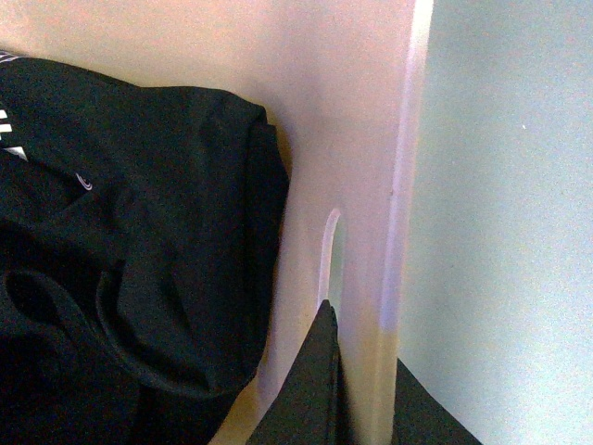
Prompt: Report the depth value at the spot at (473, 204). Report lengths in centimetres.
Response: The camera is 31.3 centimetres from the spot at (473, 204).

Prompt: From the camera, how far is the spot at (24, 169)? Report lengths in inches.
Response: 8.2 inches.

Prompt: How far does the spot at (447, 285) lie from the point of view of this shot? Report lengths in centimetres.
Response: 30.9 centimetres, roughly.

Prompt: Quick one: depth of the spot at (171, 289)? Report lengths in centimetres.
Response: The camera is 17.7 centimetres from the spot at (171, 289).

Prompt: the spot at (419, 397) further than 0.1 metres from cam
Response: no

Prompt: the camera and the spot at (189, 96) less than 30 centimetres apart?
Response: yes

